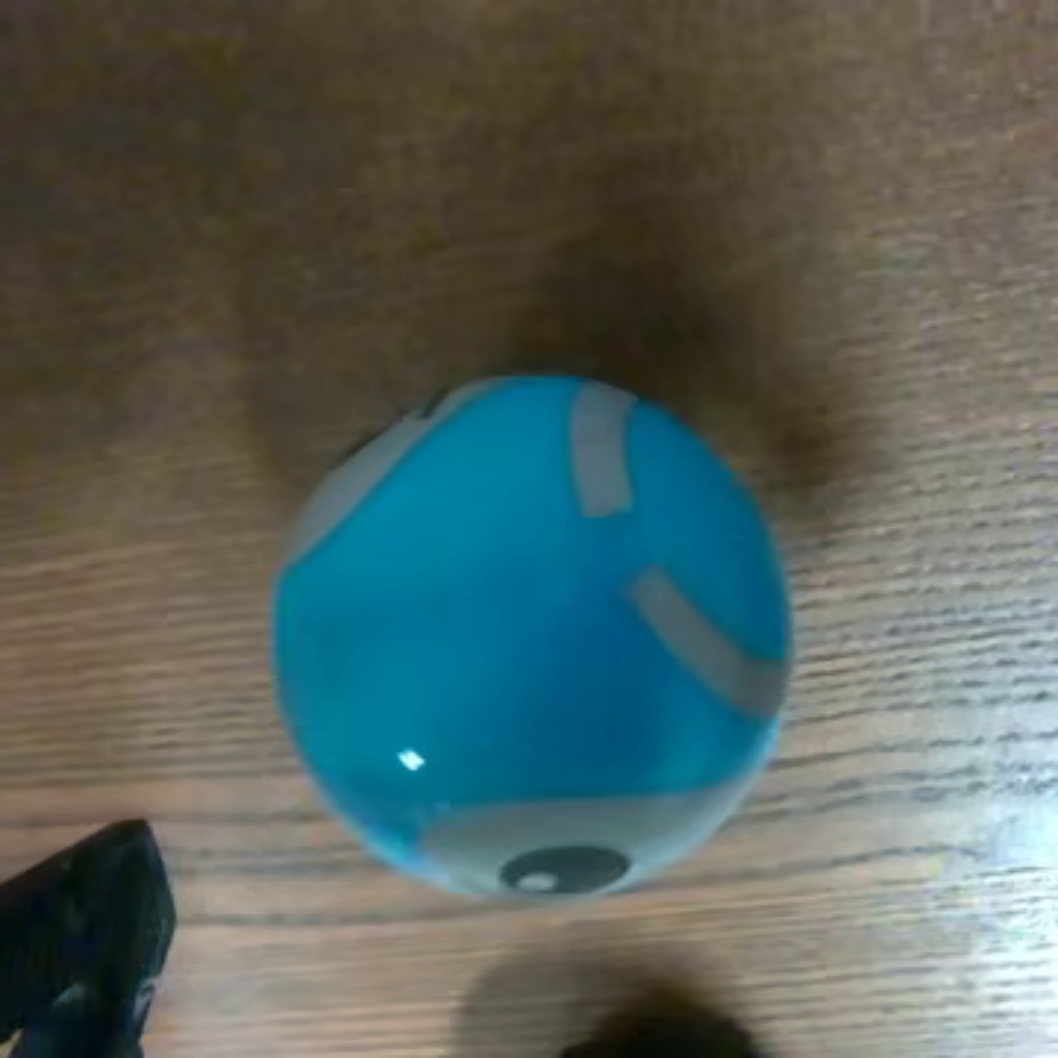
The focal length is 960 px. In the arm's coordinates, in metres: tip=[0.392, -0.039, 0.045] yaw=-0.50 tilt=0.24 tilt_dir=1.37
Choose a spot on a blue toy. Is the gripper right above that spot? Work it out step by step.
Blue toy: at (530, 603)
Spot straight below the gripper: (627, 874)
Offset right in the picture ~ -0.010 m
Offset up in the picture ~ 0.028 m
Picture right, in the arm's axes = (cos(yaw), sin(yaw)) = (cos(-0.50), sin(-0.50)) = (0.878, -0.479)
Picture up, in the arm's axes = (-sin(yaw), cos(yaw)) = (0.479, 0.878)
Move = offset right * picture right + offset up * picture up = -0.010 * (0.878, -0.479) + 0.028 * (0.479, 0.878) = (0.005, 0.029) m
New position = tip + move = (0.392, -0.039) + (0.005, 0.029) = (0.397, -0.010) m
Distance to move = sqrt(0.005**2 + 0.029**2) = 0.029 m
Lined up (within 0.02 m)? 0.029 >= 0.02, so no
